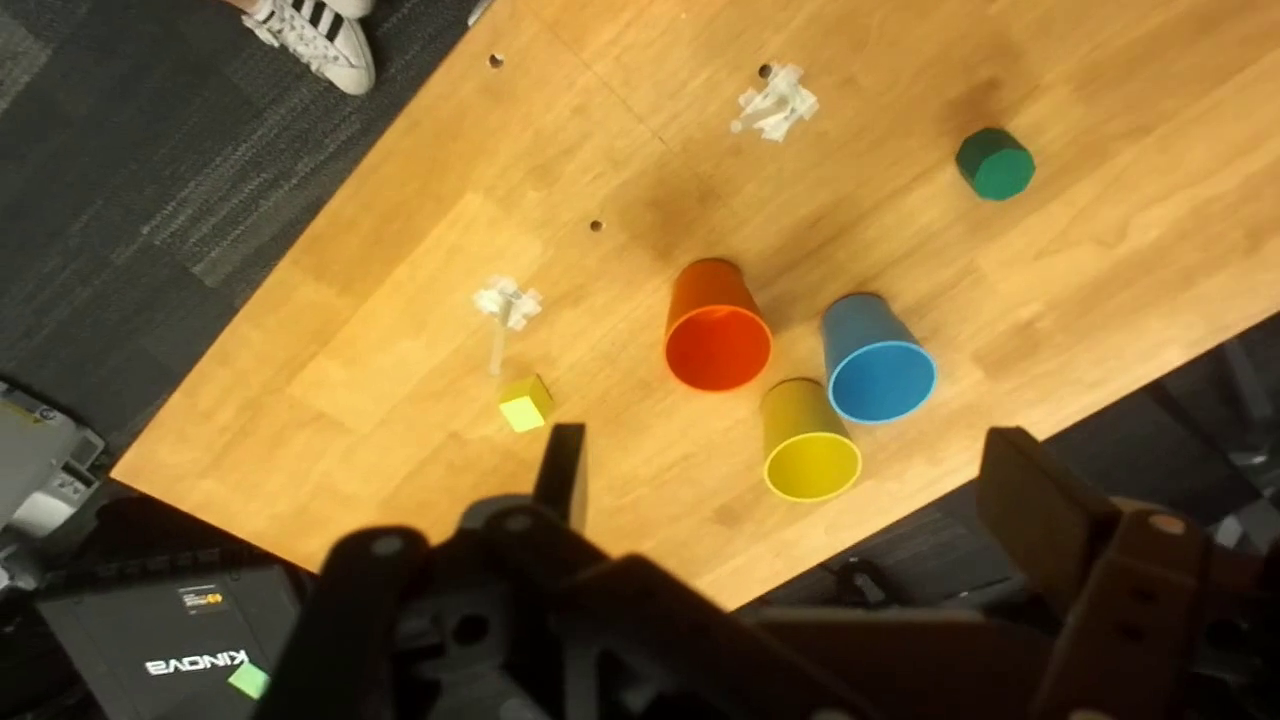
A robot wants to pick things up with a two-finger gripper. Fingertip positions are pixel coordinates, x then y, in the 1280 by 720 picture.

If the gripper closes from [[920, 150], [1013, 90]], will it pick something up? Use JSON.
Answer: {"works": false, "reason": "slips"}

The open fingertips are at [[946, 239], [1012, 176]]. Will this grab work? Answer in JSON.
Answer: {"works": false, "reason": "finger_hits_object"}

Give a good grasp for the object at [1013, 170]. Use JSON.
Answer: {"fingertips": [[950, 189], [1024, 123]]}

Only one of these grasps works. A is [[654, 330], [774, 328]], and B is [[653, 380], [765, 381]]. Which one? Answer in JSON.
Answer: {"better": "A", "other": "slips"}

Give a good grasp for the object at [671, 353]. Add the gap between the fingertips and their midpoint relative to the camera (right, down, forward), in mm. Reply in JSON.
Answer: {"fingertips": [[652, 339], [776, 318]], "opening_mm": 90, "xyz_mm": [52, -26, 531]}

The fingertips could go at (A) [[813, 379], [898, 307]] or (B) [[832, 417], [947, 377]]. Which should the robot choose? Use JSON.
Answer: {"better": "A", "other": "slips"}

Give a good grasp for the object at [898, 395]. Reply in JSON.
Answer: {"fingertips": [[815, 383], [932, 337]]}

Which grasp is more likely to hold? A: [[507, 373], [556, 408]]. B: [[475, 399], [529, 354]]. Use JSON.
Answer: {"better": "A", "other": "slips"}

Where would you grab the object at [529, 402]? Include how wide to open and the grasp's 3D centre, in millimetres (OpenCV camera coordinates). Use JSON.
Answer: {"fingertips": [[482, 388], [569, 400]], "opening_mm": 75, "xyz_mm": [-100, 27, 635]}

